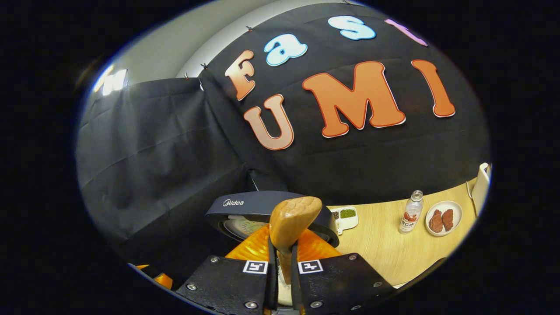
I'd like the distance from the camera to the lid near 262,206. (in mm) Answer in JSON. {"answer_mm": 142}
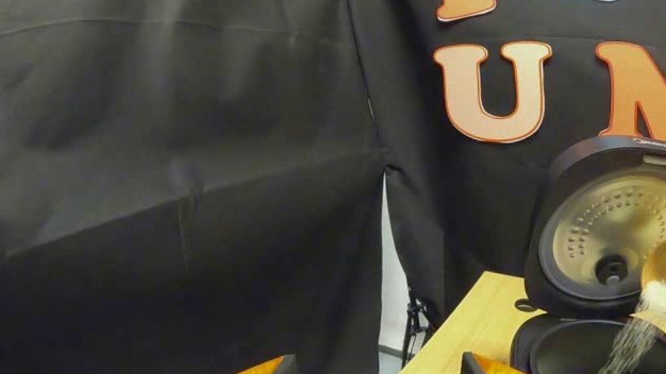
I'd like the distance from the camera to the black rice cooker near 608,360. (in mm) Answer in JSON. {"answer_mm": 281}
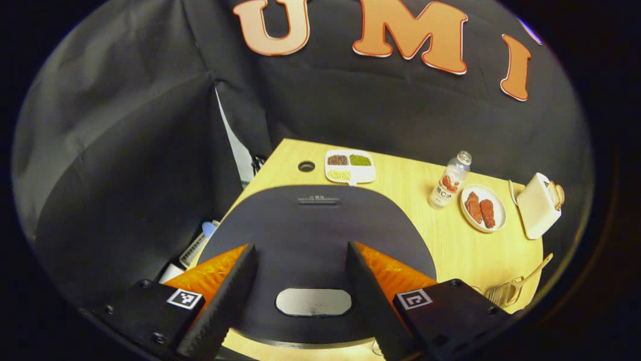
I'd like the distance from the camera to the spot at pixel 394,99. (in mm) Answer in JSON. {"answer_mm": 534}
